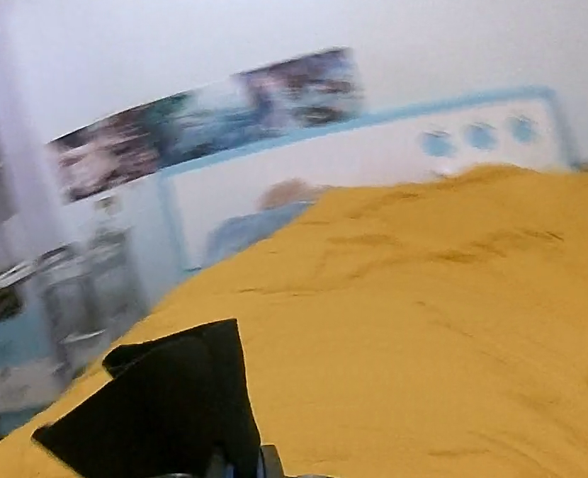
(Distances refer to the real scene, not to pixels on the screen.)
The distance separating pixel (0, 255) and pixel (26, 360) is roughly fifty-two centimetres.
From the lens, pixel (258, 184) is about two hundred one centimetres away.
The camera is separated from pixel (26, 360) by one hundred seventy-seven centimetres.
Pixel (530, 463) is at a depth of fifty centimetres.
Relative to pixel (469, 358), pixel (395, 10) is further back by one hundred eight centimetres.
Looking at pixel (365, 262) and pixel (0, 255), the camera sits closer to pixel (365, 262).
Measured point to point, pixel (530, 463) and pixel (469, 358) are thirty centimetres apart.
